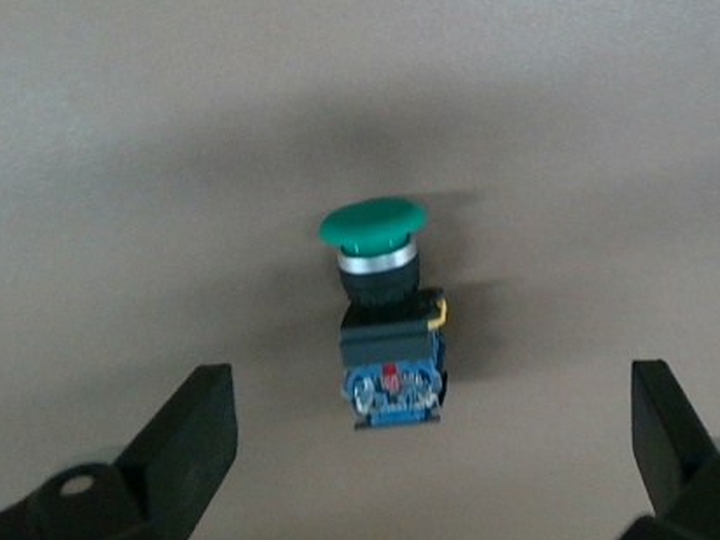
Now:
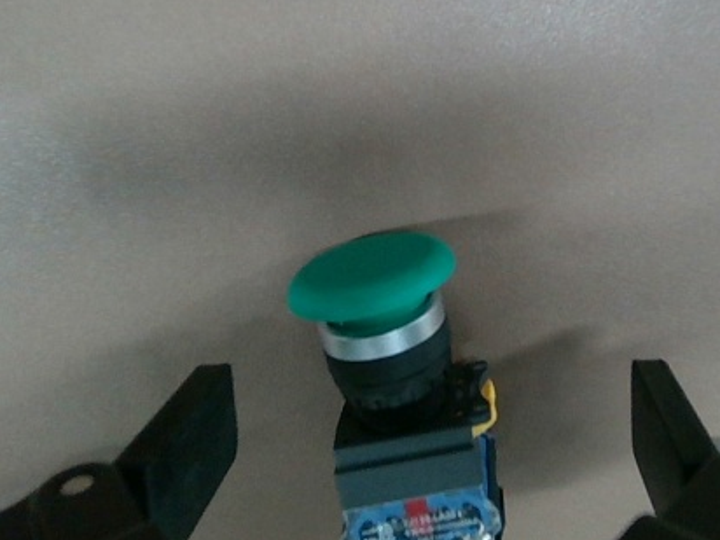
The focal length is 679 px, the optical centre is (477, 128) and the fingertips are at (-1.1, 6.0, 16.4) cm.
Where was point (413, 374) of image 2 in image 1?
[393, 285]
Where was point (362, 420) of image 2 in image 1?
[359, 311]
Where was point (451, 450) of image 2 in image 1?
[414, 335]
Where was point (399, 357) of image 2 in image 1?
[385, 273]
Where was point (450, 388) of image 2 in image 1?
[416, 300]
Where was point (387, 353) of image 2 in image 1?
[377, 270]
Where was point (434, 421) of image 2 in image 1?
[404, 316]
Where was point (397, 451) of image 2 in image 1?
[380, 333]
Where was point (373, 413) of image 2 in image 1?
[366, 308]
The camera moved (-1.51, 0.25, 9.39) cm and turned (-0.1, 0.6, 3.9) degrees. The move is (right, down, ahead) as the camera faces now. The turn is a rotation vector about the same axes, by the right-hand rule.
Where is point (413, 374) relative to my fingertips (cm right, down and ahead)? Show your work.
Same point in image 1: (393, 285)
Lens distortion: small
Corrected for the turn = (393, 285) rotated by (0.1, -0.6, -3.9) degrees = (397, 290)
Parallax in y = 290 − 374 = -84 px
Pixels from centre = 290 − 128 = 162 px
Depth = (focal length × move down − pixels from centre × move ahead) ÷ parallax = (679 × 0.25 − 162 × 9.39) ÷ (-84) = (169.75 − 1521.18) ÷ (-84) = -1351.43 ÷ (-84) = 16.1 cm
Right of the camera = (x − centre x) × depth ÷ focal length = (413 − 477) × 16.1 ÷ 679 = -1.5 cm
Down from the camera = (y − centre y) × depth ÷ focal length = (374 − 128) × 16.1 ÷ 679 = 5.8 cm
From the fingertips = (right, down, depth) − fingertips = (-1.5, 5.8, 16.1) − (-1.1, 6.0, 16.4) = (-0.4, -0.2, -0.3) cm
Would the fingertips close on that exact spot? yes
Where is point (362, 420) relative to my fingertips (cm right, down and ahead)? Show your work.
Same point in image 1: (359, 311)
Lens distortion: small
Corrected for the turn = (359, 311) rotated by (0.1, -0.6, -3.9) degrees = (364, 318)
Parallax in y = 318 − 420 = -102 px
Pixels from centre = 318 − 128 = 190 px
Depth = (focal length × move down − pixels from centre × move ahead) ÷ parallax = (679 × 0.25 − 190 × 9.39) ÷ (-102) = (169.75 − 1784.1) ÷ (-102) = -1614.35 ÷ (-102) = 15.8 cm
Right of the camera = (x − centre x) × depth ÷ focal length = (362 − 477) × 15.8 ÷ 679 = -2.7 cm
Down from the camera = (y − centre y) × depth ÷ focal length = (420 − 128) × 15.8 ÷ 679 = 6.8 cm
From the fingertips = (right, down, depth) − fingertips = (-2.7, 6.8, 15.8) − (-1.1, 6.0, 16.4) = (-1.6, 0.8, -0.6) cm
Would the fingertips close on that exact spot? yes
